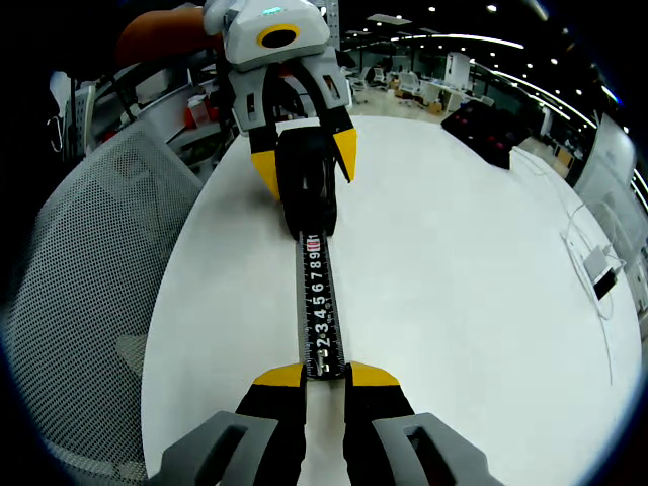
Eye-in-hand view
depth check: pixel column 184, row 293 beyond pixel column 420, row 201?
no
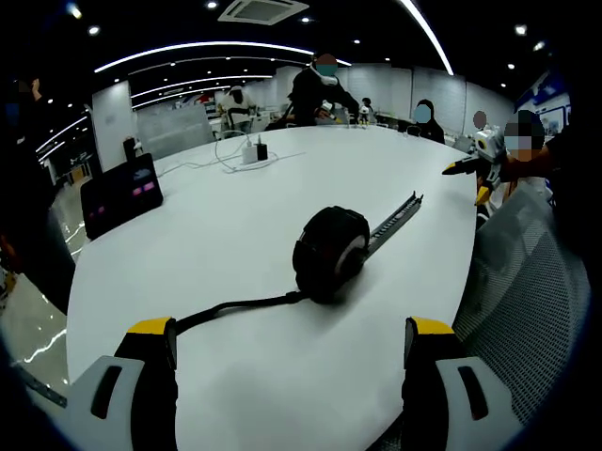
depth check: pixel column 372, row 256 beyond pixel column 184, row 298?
yes
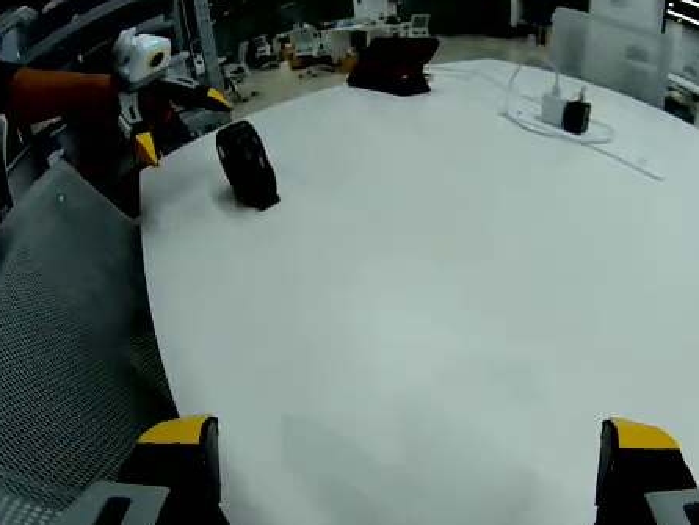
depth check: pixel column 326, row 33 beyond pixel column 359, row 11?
no
